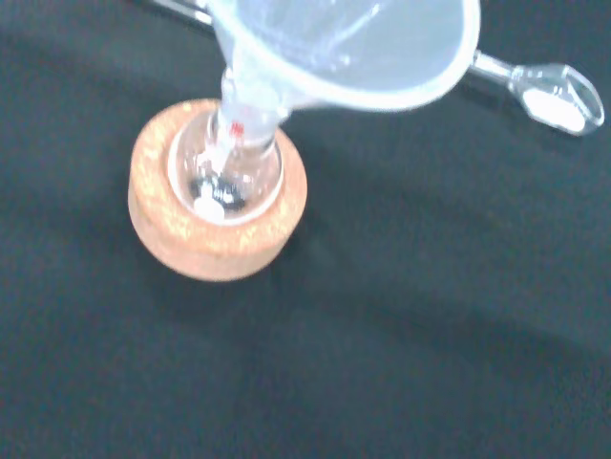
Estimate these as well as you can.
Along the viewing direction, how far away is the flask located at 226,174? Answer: 24.6 cm
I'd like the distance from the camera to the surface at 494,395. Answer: 29.3 cm
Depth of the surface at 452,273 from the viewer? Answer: 31.6 cm
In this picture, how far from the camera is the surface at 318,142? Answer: 32.5 cm
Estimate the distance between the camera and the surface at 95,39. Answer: 30.4 cm
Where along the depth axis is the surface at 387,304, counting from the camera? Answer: 29.5 cm
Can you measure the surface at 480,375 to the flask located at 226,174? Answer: 16.2 cm
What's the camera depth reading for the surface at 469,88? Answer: 38.5 cm
